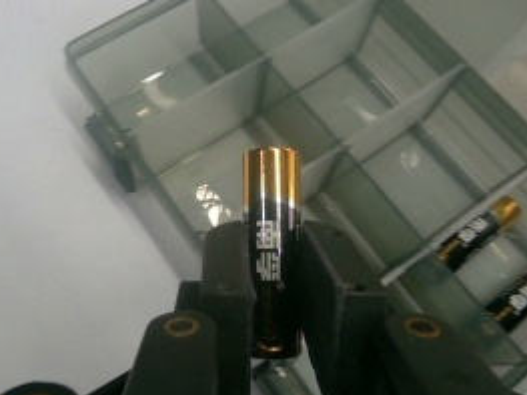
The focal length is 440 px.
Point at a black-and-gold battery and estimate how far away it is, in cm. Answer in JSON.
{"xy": [271, 163], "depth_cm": 9.0}
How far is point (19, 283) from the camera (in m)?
0.186
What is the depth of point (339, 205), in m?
0.193
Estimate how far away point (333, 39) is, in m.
0.193
